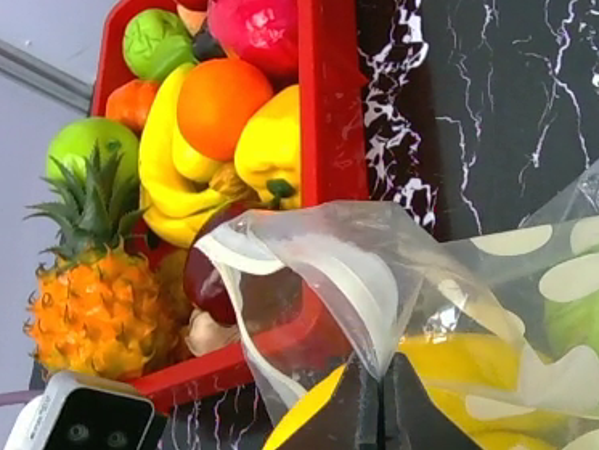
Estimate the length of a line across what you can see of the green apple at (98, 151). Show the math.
Real size ≈ 7.1 cm
Edges: (48, 151), (137, 151)
Size in the image = 137 − 48 = 89 px
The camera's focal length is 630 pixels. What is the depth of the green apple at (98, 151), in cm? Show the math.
Distance from the camera = focal length × real size / size in the image = 630 × 7.1 / 89 = 50.3 cm
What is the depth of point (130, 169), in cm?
51.6
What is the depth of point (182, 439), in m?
0.51
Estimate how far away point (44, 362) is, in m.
0.43
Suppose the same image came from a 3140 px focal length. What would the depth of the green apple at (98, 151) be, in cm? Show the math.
Distance from the camera = focal length × real size / size in the image = 3140 × 7.1 / 89 = 250.5 cm
